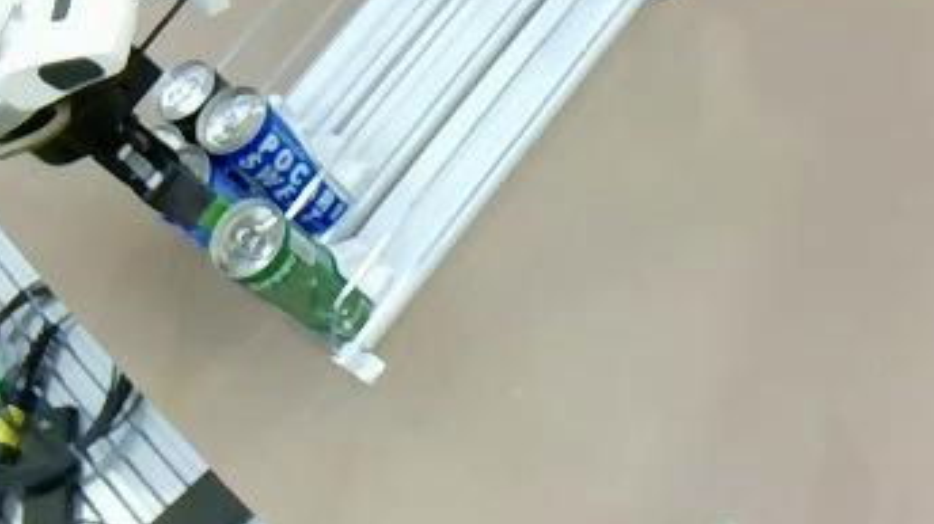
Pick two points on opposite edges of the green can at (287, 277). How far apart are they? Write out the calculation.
Actual size ≈ 4.5 cm
Edges: (269, 299), (316, 243)
Apparent size = √((316 − 269)² + (299 − 243)²) = 73 px
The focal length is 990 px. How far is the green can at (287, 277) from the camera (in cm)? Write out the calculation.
Distance = focal length × actual size / apparent size = 990 × 4.5 / 73 = 61.0 cm
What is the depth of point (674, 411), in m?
0.602
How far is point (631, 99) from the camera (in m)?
0.697
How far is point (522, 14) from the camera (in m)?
0.754
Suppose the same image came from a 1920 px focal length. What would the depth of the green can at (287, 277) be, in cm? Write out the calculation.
Distance = focal length × actual size / apparent size = 1920 × 4.5 / 73 = 118.4 cm
